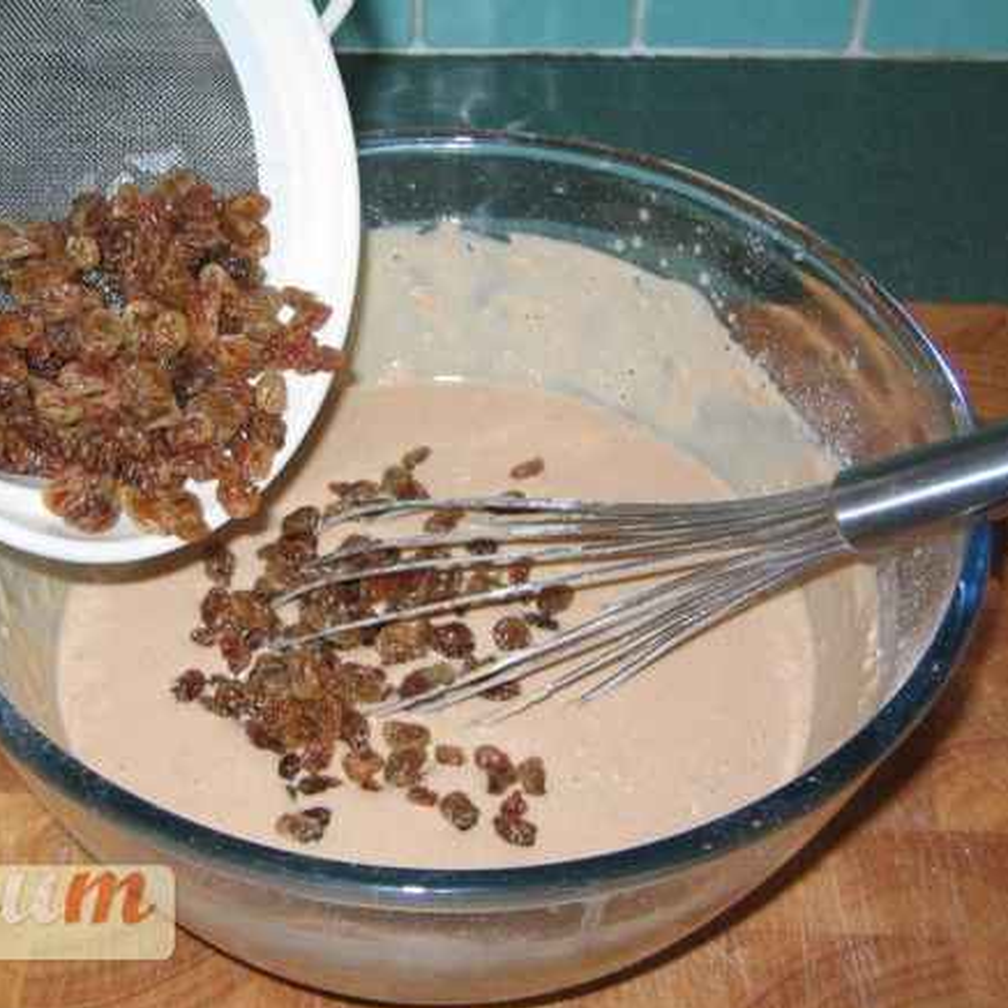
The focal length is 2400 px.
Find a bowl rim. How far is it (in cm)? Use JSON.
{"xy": [504, 877], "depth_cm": 46.8}
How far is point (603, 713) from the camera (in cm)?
59.2
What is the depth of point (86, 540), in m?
0.54
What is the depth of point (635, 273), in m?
0.67
